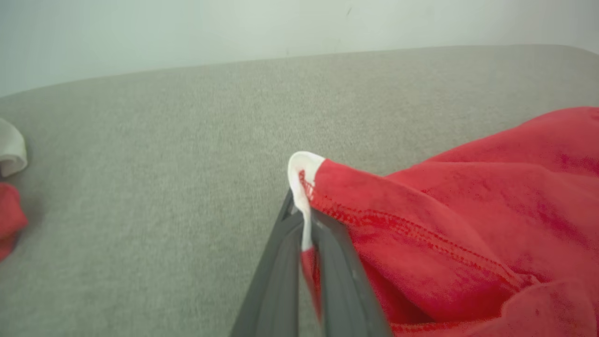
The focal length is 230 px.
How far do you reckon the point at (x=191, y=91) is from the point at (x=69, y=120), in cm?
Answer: Approximately 10.9cm.
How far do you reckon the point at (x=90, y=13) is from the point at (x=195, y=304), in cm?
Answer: Approximately 46.5cm.
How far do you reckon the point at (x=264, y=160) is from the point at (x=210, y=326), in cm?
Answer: Approximately 10.5cm.
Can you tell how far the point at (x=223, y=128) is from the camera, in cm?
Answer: Maybe 18.8cm.
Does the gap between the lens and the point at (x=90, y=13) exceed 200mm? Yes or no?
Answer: yes
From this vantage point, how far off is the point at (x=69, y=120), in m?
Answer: It's about 0.195m away.
